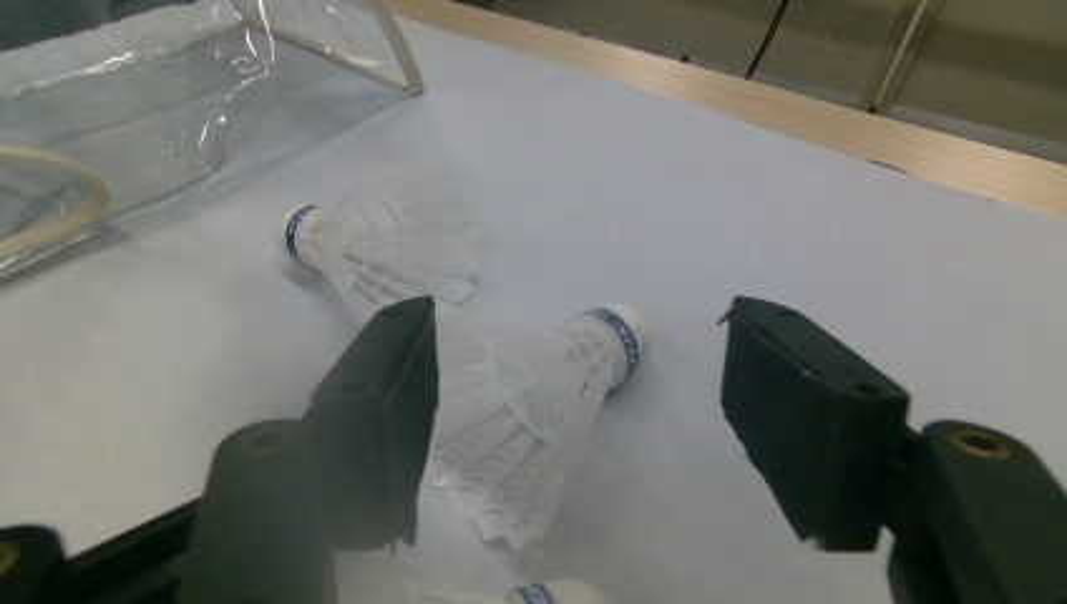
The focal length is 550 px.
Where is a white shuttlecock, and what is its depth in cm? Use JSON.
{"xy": [391, 242], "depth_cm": 22.2}
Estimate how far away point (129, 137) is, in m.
0.303
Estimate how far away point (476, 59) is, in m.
0.374
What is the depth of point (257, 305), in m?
0.213
